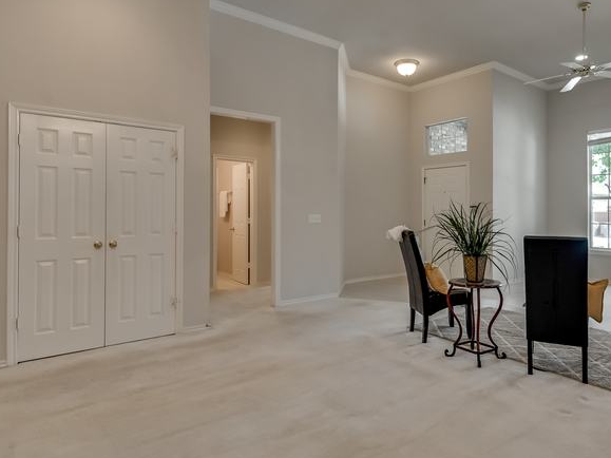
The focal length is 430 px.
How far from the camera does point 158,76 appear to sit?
13.6ft

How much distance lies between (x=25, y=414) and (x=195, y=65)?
3.13m

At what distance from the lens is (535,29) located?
5.03 metres

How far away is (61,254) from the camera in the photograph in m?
3.78

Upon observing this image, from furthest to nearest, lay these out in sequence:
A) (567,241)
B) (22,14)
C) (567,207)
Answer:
1. (567,207)
2. (22,14)
3. (567,241)

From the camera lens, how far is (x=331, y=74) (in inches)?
227

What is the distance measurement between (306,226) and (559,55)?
14.6ft

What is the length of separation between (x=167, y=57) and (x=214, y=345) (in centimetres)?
270

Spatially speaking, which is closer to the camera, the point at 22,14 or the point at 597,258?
the point at 22,14

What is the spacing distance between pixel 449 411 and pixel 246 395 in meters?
1.28

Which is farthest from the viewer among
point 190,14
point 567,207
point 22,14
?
point 567,207

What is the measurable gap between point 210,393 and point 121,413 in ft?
1.70

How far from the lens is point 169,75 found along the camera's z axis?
420 centimetres

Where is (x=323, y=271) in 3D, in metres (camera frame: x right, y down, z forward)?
(0.27, 0.56, 5.84)

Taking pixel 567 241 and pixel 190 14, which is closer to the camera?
pixel 567 241

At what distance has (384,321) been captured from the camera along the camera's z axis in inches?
183

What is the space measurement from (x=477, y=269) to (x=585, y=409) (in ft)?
3.75

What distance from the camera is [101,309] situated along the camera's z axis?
398 cm

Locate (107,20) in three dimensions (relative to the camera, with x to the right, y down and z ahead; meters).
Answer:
(-1.69, -1.82, 3.89)

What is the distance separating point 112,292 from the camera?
401cm

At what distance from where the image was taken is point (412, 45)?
5766 millimetres

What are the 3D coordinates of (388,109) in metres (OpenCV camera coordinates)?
(1.50, -2.12, 7.43)
